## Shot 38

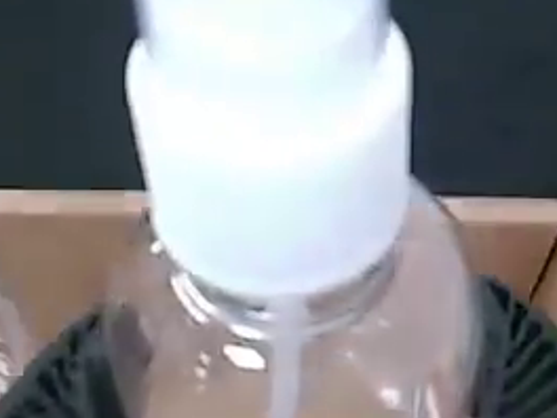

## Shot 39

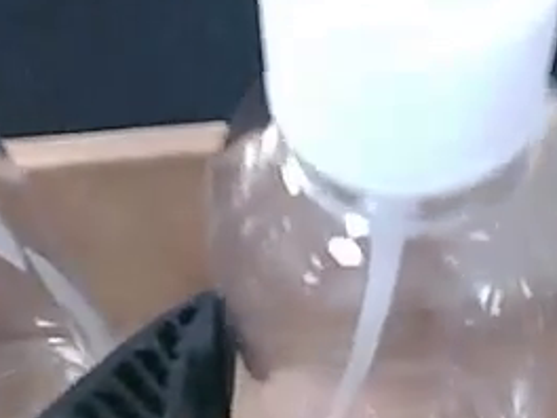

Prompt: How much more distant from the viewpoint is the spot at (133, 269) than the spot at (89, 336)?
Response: 29 mm

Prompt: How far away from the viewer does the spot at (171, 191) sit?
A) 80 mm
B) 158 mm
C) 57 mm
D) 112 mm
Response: B

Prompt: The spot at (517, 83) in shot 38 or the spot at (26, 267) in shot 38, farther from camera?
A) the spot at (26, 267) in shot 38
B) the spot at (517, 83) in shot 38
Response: B

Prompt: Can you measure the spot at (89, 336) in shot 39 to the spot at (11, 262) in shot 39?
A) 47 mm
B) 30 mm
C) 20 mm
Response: B

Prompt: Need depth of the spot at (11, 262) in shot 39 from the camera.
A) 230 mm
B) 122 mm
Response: B

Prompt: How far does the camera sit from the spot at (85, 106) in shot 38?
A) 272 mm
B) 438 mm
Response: A

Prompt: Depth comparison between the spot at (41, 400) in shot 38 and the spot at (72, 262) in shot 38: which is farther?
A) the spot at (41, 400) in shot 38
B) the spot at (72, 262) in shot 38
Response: B

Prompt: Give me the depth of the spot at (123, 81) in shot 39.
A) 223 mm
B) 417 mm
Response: A

